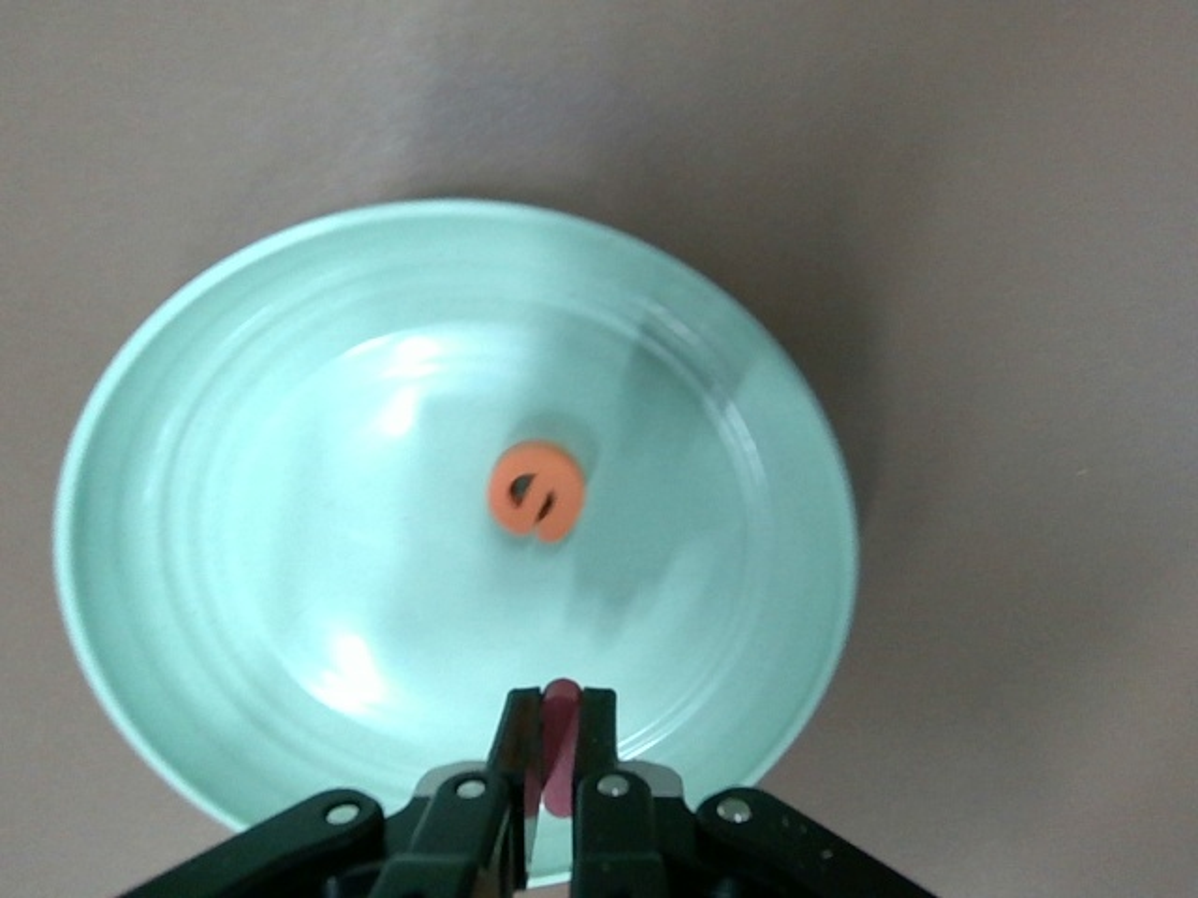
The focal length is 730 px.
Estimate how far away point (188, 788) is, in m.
0.193
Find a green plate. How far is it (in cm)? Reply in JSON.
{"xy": [306, 612], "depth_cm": 20.2}
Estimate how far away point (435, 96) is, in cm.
16.6
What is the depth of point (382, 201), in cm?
17.3
